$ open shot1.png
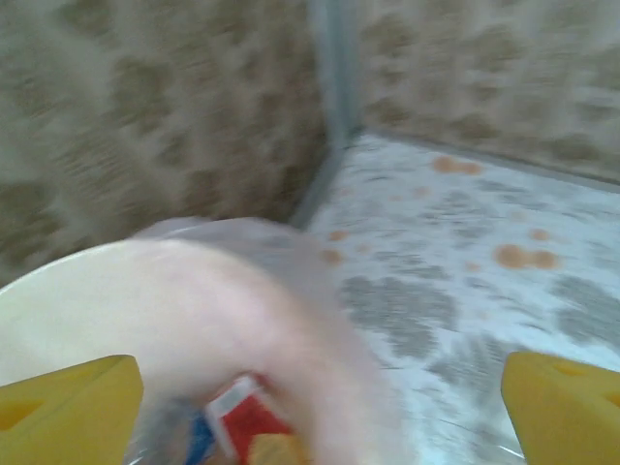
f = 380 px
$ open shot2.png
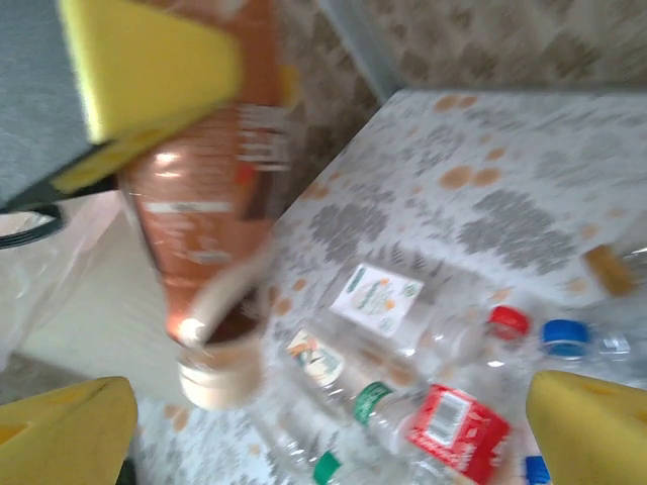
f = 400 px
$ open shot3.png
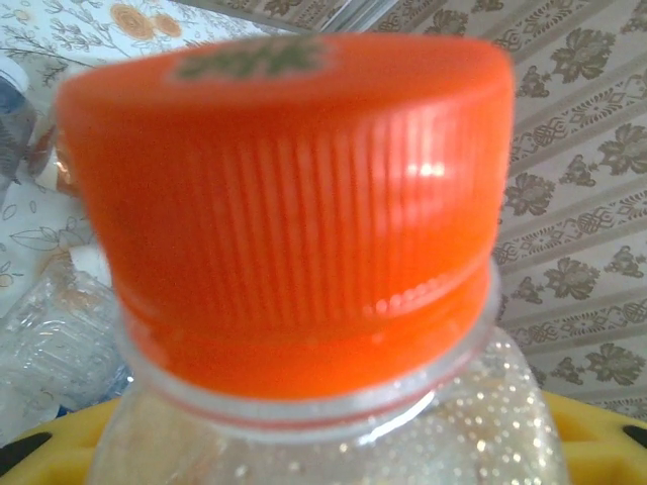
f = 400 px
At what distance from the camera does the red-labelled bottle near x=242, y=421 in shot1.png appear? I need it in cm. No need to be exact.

37

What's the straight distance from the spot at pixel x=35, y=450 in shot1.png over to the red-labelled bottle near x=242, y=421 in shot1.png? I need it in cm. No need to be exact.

34

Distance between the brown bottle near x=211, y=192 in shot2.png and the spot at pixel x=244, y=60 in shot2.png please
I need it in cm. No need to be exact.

4

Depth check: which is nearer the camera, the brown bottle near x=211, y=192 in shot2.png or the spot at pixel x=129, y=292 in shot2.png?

brown bottle near x=211, y=192 in shot2.png

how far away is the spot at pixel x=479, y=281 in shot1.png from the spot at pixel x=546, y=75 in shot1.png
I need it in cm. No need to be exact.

28

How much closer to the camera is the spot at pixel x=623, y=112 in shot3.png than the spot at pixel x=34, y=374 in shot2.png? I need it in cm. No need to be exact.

15

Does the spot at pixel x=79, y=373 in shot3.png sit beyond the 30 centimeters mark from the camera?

nope

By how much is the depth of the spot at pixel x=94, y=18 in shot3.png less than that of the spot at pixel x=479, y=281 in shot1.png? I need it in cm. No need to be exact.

14

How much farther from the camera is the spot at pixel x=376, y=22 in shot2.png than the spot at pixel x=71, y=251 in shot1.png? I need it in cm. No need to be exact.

38

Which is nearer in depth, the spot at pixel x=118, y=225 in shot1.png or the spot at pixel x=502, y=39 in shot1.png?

spot at pixel x=118, y=225 in shot1.png

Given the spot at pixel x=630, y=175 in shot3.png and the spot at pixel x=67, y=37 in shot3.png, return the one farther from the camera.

spot at pixel x=630, y=175 in shot3.png

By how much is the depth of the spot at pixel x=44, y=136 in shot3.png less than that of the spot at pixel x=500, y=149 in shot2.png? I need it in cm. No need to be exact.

24

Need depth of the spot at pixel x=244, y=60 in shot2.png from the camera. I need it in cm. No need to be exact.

11

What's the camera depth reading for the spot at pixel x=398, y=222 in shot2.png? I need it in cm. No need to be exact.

51

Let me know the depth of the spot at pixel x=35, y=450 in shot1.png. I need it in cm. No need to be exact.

6

